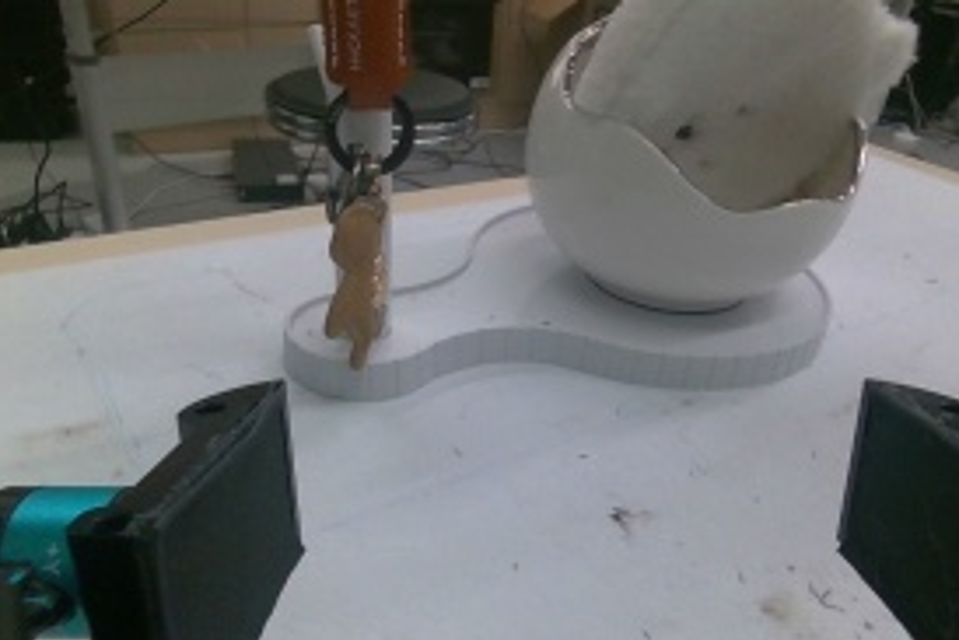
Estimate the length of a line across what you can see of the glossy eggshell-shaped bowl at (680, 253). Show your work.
Actual size: about 12.4 cm
Opposite edges: (528, 134), (828, 241)
Size in the image = sqrt((828 - 528)^2 + (241 - 134)^2) = 319 px
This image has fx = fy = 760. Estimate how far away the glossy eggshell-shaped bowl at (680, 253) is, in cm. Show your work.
Depth = focal length * actual size / size in the image = 760 * 12.4 / 319 = 29.5 cm
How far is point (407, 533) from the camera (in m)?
0.214
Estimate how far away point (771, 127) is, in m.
0.299
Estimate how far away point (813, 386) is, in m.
0.310
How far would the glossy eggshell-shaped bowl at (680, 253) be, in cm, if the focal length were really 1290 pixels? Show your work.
Depth = focal length * actual size / size in the image = 1290 * 12.4 / 319 = 50.1 cm
